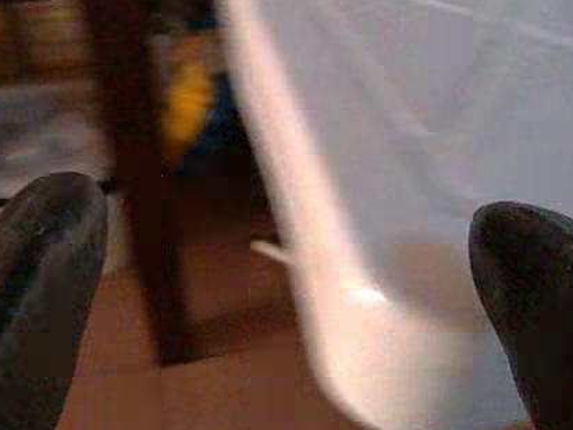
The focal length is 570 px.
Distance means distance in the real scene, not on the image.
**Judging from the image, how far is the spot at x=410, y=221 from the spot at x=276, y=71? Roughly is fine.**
8 centimetres.

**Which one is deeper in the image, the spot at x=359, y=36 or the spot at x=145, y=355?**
The spot at x=145, y=355.

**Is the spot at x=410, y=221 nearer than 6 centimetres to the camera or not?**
No.

